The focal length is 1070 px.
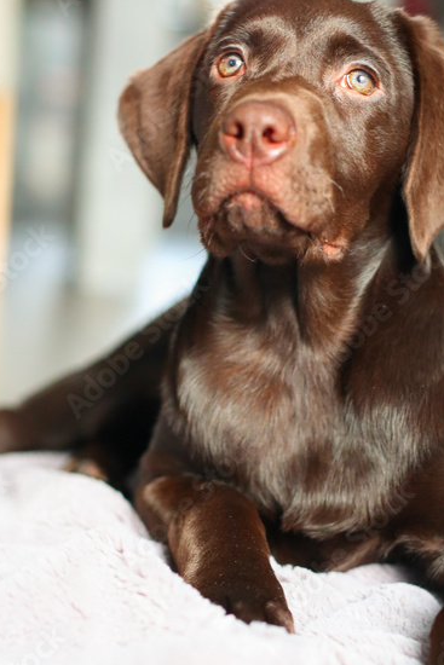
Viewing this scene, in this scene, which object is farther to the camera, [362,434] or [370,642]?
[362,434]

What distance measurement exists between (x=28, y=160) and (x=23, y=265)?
143 inches

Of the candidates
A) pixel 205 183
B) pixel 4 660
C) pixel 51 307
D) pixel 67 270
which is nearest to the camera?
pixel 4 660

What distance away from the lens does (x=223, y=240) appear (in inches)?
58.4

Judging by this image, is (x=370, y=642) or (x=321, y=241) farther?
(x=321, y=241)

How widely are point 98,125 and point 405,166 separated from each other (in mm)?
4337

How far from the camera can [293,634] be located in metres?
1.16

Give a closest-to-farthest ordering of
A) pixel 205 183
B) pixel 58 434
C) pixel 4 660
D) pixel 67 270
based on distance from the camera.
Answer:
pixel 4 660 → pixel 205 183 → pixel 58 434 → pixel 67 270

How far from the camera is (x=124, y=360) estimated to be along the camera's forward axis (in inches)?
87.0

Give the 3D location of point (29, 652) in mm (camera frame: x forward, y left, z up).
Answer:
(1175, 211, -351)

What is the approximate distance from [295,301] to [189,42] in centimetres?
49

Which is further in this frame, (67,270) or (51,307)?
(67,270)

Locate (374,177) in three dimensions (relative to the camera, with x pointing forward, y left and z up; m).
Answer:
(1.53, -0.22, 0.22)

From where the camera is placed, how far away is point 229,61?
5.33 feet

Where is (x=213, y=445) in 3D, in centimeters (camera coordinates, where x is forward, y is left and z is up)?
(155, 1, -16)

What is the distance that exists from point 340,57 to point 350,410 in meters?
0.51

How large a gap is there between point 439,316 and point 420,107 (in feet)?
1.01

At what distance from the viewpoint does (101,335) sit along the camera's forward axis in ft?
13.7

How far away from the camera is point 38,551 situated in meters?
1.41

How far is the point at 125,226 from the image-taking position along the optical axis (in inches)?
229

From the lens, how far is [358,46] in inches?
61.5

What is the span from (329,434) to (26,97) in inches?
355

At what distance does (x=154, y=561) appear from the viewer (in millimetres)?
1307
